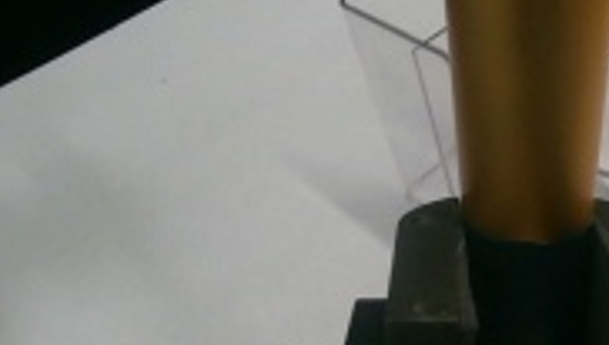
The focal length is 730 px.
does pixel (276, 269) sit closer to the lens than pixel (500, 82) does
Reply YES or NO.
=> NO
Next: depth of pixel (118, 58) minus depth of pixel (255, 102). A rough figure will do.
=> 8 centimeters
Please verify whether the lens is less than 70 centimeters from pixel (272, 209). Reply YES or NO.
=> YES
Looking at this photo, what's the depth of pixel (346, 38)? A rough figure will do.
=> 44 centimeters
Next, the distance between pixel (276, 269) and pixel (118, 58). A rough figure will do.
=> 24 centimeters
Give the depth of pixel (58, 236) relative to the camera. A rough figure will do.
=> 39 centimeters
